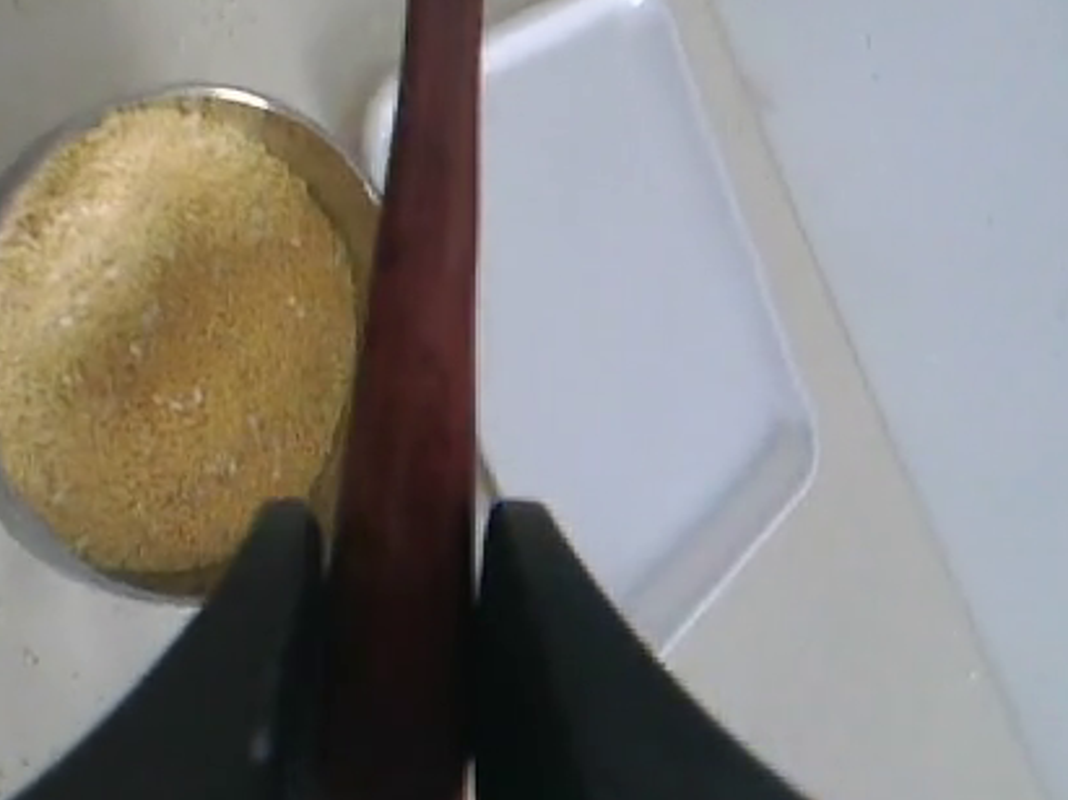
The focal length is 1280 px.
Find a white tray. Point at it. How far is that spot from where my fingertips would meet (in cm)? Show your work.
Where the fingertips would meet: at (403, 594), depth ≈ 12.0 cm
White tray: at (640, 401), depth ≈ 54.6 cm
Ahead = object depth − fingertip depth = 54.6 − 12.0 = 42.6 cm
Right of the fingertips ≈ 9.9 cm
Down from the fingertips ≈ 3.1 cm
Distance = √(ahead² + right² + down²) = √(42.6² + 9.9² + 3.1²) = 43.8 cm
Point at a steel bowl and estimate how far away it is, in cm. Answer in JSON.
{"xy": [341, 190], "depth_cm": 38.0}
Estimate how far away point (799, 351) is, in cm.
63.2
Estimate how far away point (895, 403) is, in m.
0.67
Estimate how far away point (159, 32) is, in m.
0.41
